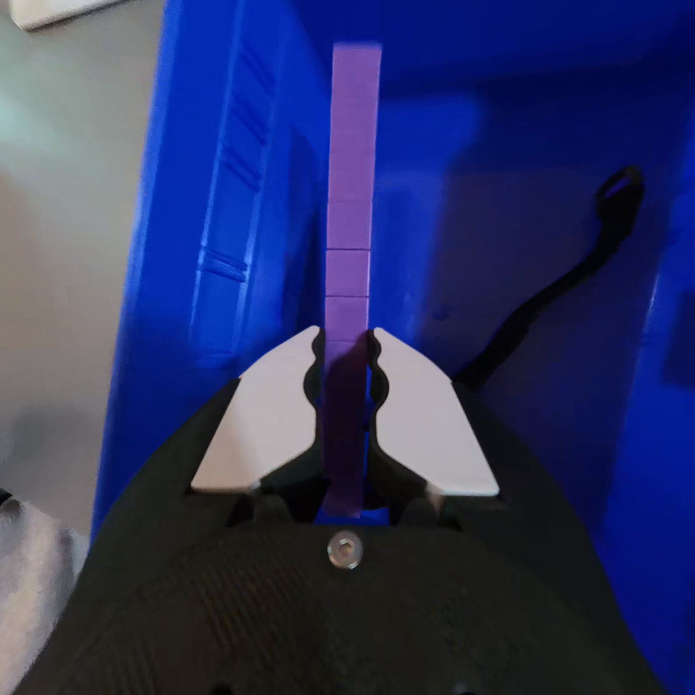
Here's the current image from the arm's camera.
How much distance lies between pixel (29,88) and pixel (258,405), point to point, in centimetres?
46.8 centimetres
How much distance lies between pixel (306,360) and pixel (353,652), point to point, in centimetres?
7.6 centimetres
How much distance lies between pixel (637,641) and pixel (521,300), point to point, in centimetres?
14.6 centimetres
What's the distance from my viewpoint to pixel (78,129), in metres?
0.275 metres
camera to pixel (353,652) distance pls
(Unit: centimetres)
4.0 centimetres
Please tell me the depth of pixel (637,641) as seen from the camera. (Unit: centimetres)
11.3 centimetres
